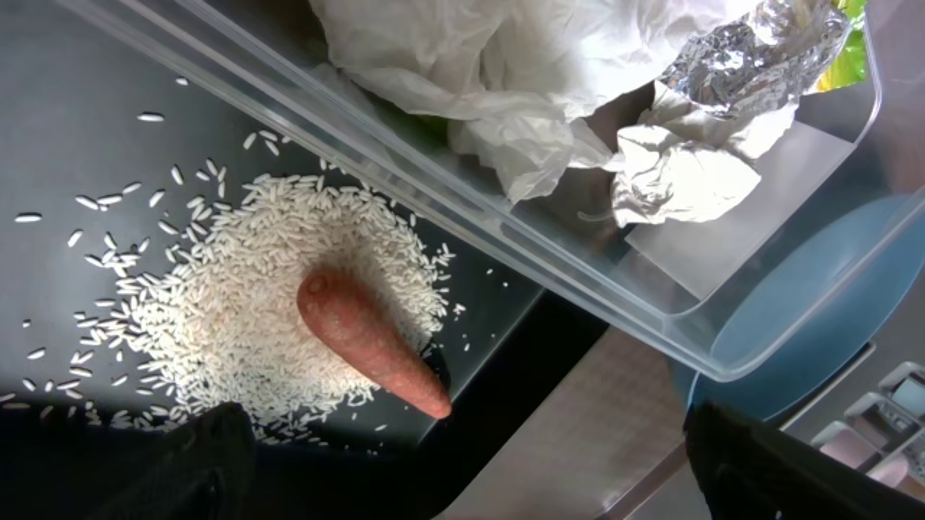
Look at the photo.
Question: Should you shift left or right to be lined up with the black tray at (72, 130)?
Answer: The answer is left.

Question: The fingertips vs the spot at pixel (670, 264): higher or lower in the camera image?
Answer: The fingertips are lower in the camera image.

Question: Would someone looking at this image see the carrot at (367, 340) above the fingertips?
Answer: Yes.

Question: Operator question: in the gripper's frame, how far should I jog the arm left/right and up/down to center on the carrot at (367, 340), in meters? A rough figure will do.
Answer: Move 0.04 m left and 0.04 m down.

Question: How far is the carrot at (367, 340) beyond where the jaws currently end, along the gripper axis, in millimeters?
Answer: Roughly 86 mm ahead of the tips.

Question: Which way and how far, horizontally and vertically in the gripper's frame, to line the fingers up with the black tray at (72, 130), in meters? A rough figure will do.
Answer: You'd move 0.12 m left and 0.05 m up.

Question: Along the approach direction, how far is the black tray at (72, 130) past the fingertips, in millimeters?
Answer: Around 74 mm forward.

